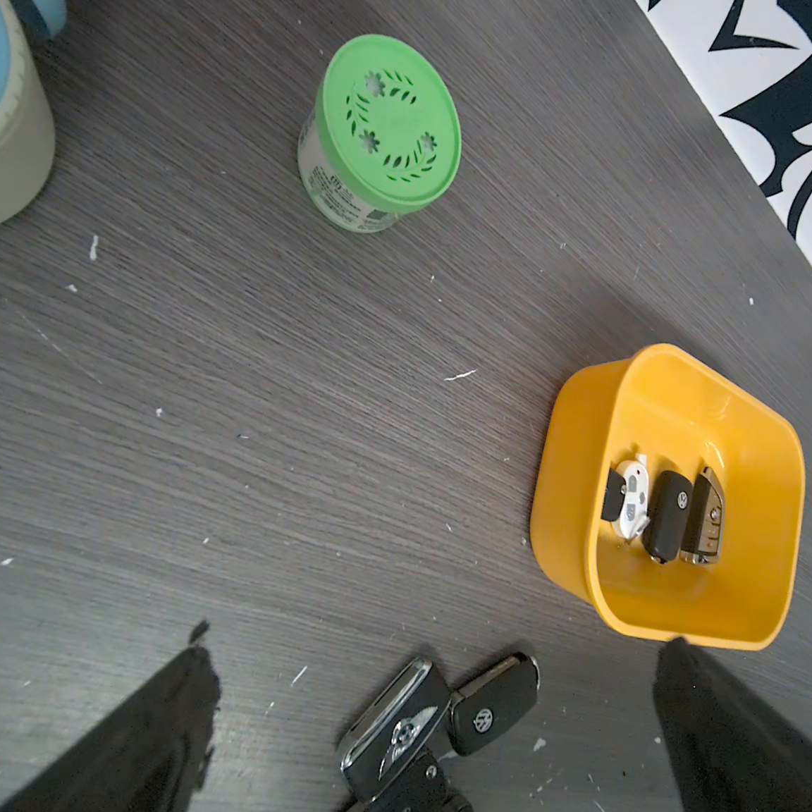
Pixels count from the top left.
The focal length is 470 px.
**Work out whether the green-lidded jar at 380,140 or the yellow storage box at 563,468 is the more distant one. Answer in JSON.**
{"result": "yellow storage box"}

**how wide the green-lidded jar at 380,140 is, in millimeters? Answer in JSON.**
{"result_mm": 69}

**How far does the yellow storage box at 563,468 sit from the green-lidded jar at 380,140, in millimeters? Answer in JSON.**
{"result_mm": 195}

